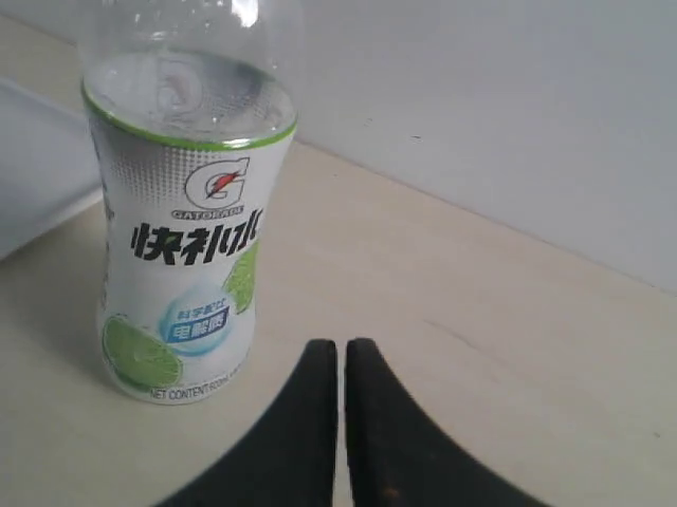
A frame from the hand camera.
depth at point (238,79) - 18 cm
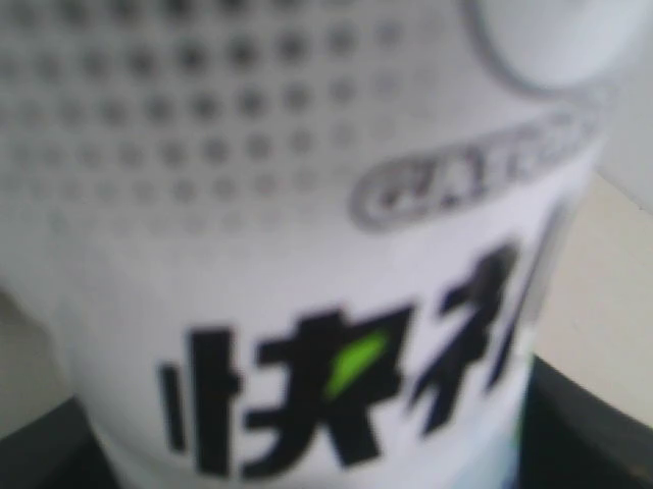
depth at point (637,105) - 28 cm
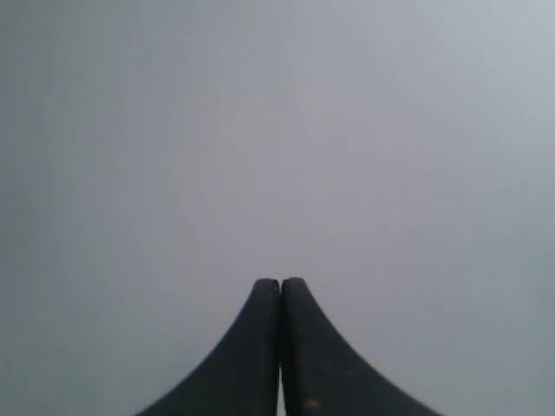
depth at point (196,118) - 42 cm
